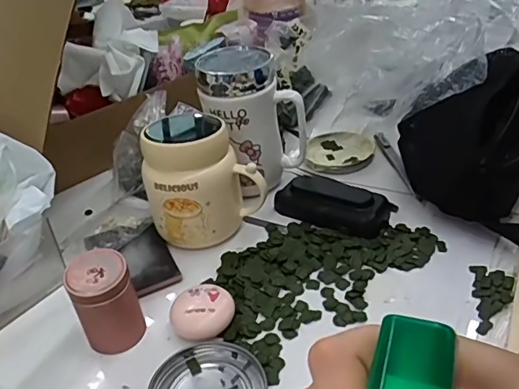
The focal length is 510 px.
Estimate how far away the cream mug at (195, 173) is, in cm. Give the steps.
Edges: (203, 113), (203, 248)
Actual size: about 12.7 cm
Size in the image = 248 - 113 = 135 px
Distance = focal length * actual size / size in the image = 510 * 12.7 / 135 = 48.0 cm
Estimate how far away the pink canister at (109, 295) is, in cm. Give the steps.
Edges: (85, 252), (127, 350)
Actual size: about 8.0 cm
Size in the image = sqrt((127 - 85)^2 + (350 - 252)^2) = 107 px
Distance = focal length * actual size / size in the image = 510 * 8.0 / 107 = 38.1 cm
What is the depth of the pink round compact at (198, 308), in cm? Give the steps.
Edges: (169, 312), (234, 312)
Actual size: about 5.0 cm
Size in the image = 234 - 169 = 65 px
Distance = focal length * actual size / size in the image = 510 * 5.0 / 65 = 39.2 cm
